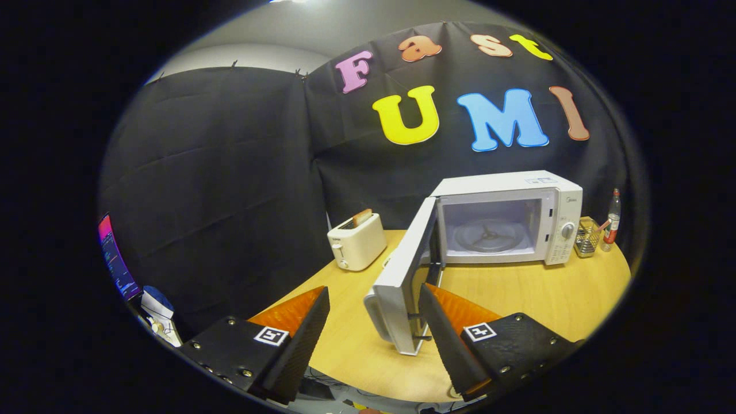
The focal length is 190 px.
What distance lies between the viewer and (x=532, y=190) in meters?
0.31

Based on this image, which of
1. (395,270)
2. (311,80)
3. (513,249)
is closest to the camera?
(395,270)

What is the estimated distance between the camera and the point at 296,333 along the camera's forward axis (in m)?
0.07

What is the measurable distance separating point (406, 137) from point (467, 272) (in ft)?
2.19

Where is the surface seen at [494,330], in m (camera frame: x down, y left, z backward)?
(0.064, -0.058, -0.059)

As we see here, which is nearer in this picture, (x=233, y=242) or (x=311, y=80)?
(x=233, y=242)

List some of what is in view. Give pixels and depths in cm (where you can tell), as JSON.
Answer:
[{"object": "bottle", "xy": [613, 221]}, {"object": "lit screen", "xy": [115, 259]}, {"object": "small wire basket", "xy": [586, 237]}, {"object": "white toaster", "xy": [356, 241], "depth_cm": 57.1}, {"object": "wooden table", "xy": [517, 298], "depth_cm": 28.8}, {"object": "white microwave", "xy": [552, 219]}]

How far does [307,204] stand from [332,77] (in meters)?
0.86

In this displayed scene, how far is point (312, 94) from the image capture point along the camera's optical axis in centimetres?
85.3

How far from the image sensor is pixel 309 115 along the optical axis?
0.89 meters

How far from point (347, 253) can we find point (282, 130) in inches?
30.18

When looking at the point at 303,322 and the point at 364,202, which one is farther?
the point at 364,202

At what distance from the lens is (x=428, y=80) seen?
0.60 metres

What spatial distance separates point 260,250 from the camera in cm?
73.5

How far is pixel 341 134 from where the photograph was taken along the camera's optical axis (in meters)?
0.89

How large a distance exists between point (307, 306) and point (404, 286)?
101mm

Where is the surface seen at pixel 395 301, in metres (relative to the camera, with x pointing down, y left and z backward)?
(0.101, -0.023, -0.171)

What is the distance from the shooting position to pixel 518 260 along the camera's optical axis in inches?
15.04
